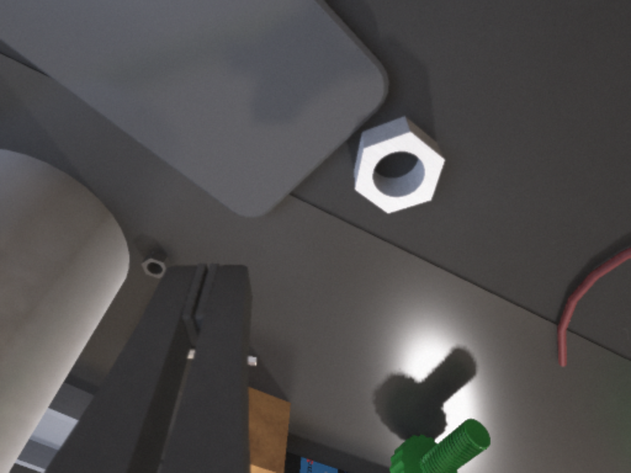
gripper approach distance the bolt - 2.9 cm
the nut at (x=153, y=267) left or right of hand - left
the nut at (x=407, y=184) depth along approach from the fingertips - 5.4 cm
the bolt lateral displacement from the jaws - right: 9.2 cm
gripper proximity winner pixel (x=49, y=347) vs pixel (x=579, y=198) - pixel (x=49, y=347)
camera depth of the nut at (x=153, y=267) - 18.1 cm
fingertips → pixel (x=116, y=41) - 7.6 cm
